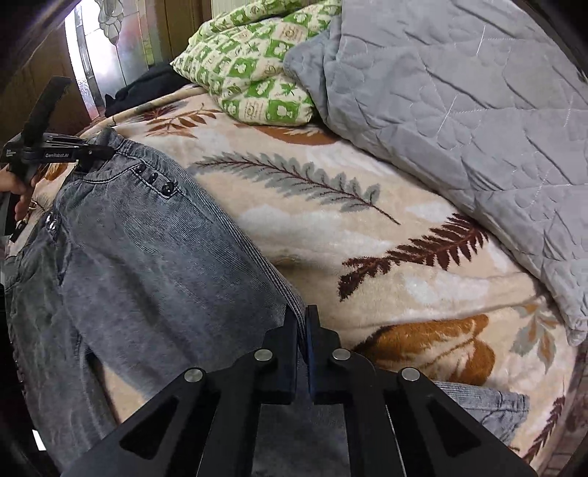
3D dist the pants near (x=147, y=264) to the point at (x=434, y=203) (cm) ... 31
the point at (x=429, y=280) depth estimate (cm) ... 18
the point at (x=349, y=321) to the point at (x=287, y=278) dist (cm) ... 6
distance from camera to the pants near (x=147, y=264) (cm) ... 17
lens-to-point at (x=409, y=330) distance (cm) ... 16
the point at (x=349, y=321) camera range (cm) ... 17
